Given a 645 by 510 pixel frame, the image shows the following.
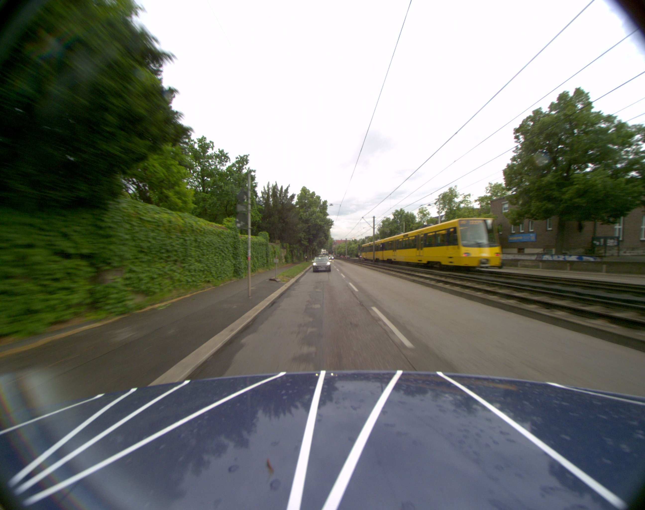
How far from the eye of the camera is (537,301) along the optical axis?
709 cm

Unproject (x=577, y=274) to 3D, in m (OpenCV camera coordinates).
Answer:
(17.87, 1.21, 15.94)

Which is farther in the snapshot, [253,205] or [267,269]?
[253,205]

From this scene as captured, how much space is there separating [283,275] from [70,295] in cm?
1115

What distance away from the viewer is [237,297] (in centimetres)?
862

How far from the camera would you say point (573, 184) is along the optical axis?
1962 cm

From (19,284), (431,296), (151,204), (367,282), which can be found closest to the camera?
(19,284)

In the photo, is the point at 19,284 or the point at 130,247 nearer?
the point at 19,284

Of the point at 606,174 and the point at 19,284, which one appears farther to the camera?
the point at 606,174

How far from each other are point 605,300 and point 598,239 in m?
27.5

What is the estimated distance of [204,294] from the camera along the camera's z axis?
9.06m

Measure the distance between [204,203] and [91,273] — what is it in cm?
2465

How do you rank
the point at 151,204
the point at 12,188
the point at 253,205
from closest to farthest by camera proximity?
the point at 12,188, the point at 151,204, the point at 253,205

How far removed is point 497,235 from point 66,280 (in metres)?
18.7

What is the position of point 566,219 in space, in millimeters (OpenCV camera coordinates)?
(21635, -3408, 20143)

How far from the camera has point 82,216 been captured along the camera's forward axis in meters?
4.72

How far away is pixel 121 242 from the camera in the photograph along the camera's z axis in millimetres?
5339

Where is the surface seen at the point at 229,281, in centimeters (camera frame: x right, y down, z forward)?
(-505, 126, 1210)

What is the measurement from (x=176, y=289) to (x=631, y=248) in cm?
4274

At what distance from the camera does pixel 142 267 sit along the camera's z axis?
6.36 metres

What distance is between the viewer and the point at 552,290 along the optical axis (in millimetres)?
8050

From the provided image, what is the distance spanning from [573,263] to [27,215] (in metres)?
27.5

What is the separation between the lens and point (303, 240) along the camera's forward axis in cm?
3924
